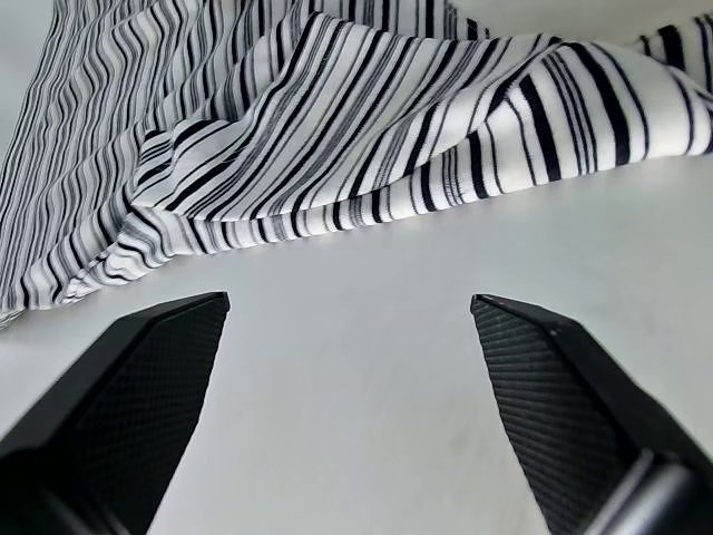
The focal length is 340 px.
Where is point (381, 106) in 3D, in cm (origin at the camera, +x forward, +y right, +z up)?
(16.8, 1.0, 9.0)

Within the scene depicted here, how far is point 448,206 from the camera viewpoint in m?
0.15

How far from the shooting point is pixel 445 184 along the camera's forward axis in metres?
0.15

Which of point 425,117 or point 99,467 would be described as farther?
point 425,117

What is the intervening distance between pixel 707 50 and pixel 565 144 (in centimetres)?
5.9

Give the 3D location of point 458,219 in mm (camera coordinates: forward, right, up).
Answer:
(149, 43, 30)

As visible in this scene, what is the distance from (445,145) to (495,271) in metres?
0.06

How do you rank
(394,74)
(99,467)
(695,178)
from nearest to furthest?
(99,467) < (695,178) < (394,74)

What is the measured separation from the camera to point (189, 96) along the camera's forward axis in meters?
0.24

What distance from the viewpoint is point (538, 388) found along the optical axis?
0.07 meters

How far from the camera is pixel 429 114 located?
0.15 metres

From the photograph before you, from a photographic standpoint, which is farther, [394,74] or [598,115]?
[394,74]

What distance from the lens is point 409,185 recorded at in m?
0.16

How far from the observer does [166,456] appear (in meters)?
0.07

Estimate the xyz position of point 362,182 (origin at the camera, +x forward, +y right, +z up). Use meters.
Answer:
(0.166, 0.001, 0.052)

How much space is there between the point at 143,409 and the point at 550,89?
0.16 metres

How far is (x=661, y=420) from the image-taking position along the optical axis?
0.05 metres

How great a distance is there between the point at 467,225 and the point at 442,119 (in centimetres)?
4.6

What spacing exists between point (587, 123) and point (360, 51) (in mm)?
113

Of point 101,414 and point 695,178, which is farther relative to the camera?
point 695,178

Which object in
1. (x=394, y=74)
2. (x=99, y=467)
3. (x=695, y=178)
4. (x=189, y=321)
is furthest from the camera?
(x=394, y=74)

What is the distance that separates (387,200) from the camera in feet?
0.53

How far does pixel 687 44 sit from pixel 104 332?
0.20 metres
